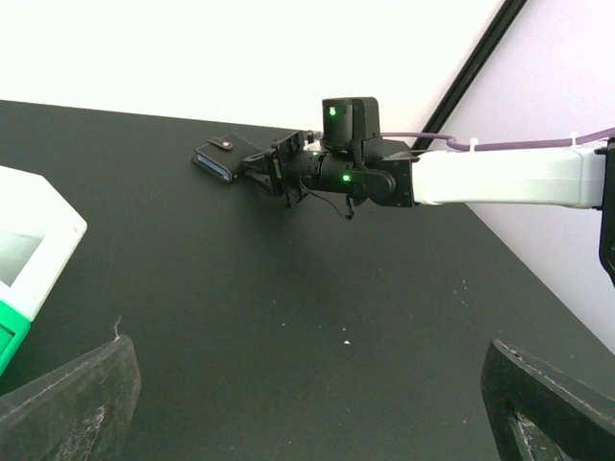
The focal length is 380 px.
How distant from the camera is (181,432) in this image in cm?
31.3

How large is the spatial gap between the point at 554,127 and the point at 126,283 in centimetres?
82.5

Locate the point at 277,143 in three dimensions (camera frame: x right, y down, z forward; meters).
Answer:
(-0.042, -0.123, 0.515)

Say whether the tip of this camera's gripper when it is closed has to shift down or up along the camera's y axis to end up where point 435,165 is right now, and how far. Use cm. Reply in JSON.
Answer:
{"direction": "up", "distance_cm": 10.6}

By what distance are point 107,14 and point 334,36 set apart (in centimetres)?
38.0

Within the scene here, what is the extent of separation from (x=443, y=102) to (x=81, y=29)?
0.781 metres

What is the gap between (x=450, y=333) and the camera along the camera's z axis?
523 mm

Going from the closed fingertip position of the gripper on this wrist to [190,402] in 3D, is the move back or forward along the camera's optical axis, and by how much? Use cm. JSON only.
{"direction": "forward", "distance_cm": 23.7}

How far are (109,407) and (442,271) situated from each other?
0.604 meters

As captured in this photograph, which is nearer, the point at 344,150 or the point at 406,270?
the point at 344,150

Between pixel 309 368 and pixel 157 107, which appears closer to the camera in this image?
pixel 309 368

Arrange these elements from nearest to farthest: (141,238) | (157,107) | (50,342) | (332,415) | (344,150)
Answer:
(50,342)
(332,415)
(141,238)
(344,150)
(157,107)

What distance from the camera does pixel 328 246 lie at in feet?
1.832

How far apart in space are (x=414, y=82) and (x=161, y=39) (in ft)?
1.837

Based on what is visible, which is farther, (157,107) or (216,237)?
(157,107)

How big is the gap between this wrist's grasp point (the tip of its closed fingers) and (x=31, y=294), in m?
0.308

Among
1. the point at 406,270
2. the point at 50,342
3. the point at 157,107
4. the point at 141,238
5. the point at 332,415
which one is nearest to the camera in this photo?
the point at 50,342

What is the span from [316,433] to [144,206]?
335 mm

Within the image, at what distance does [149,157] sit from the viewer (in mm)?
551

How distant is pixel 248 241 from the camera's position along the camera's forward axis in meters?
0.503

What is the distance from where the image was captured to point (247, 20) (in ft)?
1.998

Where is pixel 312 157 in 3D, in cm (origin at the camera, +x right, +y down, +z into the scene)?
(0.6, -10.3, 51.1)

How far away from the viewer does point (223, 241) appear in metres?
0.487

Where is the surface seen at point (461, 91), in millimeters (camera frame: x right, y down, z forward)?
(370, -342, 904)

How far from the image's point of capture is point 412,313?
52.5 centimetres

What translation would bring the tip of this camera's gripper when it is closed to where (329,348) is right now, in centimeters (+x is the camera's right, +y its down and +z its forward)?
(2.3, 9.8, 33.5)

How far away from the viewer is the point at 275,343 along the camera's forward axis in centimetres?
40.9
